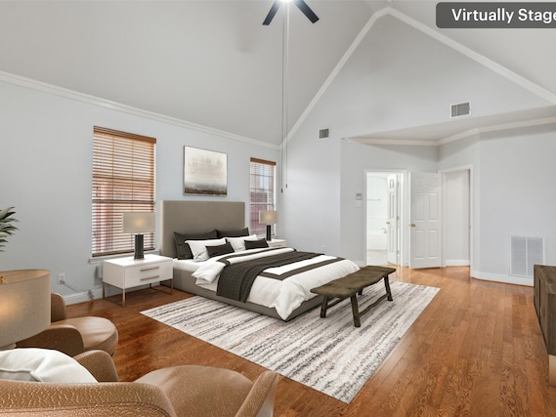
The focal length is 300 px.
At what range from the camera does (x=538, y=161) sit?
15.6ft

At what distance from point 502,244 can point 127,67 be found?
632 cm

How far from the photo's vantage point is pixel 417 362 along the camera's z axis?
2.45m

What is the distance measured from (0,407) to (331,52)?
20.8ft

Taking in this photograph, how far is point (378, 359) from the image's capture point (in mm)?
2479

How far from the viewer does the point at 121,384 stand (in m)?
0.63

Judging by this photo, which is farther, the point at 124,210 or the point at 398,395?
the point at 124,210

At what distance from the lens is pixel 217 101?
16.9ft

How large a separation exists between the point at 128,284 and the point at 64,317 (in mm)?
1470

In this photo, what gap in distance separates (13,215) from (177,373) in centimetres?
317

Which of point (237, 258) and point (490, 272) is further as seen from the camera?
point (490, 272)

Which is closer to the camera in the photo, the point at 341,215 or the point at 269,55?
the point at 269,55

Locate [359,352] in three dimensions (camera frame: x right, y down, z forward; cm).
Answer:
(70, 123, 260)

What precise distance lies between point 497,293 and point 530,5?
11.9 feet

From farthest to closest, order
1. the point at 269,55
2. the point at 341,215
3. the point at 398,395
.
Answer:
the point at 341,215, the point at 269,55, the point at 398,395

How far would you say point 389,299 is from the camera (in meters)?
3.96

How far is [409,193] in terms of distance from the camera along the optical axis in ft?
19.9

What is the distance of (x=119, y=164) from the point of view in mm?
4335

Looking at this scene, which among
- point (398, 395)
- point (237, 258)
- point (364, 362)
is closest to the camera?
point (398, 395)

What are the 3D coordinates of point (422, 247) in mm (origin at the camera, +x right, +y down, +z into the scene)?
(2887, 780, 6059)

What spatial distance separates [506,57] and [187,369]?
206 inches

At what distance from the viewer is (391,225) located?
22.2 feet

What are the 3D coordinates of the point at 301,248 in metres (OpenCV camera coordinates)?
(0.52, 0.90, 6.79)
